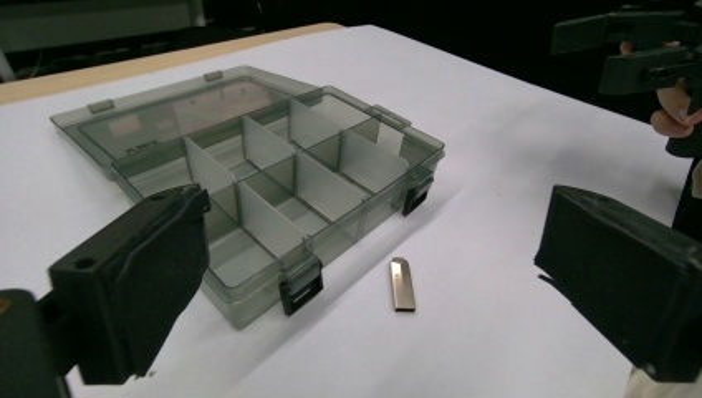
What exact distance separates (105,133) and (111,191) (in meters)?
0.073

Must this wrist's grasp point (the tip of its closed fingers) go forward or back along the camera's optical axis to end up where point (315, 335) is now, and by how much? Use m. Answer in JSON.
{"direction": "forward", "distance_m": 0.083}

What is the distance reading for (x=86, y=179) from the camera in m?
0.265

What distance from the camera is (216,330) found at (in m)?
0.190

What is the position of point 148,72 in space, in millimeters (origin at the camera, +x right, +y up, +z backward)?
(-249, 156, -438)

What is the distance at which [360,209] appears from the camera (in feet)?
0.714

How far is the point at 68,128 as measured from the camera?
0.979 ft

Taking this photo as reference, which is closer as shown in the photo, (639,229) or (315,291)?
(639,229)

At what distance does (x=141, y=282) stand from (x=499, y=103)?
470 millimetres

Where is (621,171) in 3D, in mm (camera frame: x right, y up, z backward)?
(277, 28, -365)

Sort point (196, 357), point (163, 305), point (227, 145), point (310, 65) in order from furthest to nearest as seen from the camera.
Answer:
point (310, 65), point (227, 145), point (196, 357), point (163, 305)

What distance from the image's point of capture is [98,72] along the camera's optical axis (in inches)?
16.93

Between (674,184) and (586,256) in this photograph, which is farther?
(674,184)

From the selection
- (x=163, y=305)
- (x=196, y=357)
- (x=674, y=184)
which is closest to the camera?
(x=163, y=305)

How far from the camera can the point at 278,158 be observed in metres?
0.268

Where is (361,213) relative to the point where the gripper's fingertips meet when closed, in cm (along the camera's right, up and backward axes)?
(-0.3, -0.7, -11.1)

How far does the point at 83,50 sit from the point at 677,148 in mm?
2038

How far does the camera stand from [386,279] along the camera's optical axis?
0.750 feet

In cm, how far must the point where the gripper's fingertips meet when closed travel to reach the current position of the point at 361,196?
11.2

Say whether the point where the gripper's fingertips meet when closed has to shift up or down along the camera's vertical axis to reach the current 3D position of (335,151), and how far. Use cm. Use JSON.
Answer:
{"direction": "up", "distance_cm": 4.0}

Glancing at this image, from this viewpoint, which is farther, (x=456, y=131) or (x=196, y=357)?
(x=456, y=131)

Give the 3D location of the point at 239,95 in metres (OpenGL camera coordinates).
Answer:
(-0.118, 0.109, -0.378)

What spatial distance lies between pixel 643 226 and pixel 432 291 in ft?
0.535

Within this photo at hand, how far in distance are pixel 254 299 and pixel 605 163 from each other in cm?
37.8

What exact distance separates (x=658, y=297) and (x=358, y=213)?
16.2cm

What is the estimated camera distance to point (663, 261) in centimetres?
6.3

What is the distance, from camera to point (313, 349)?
0.189 m
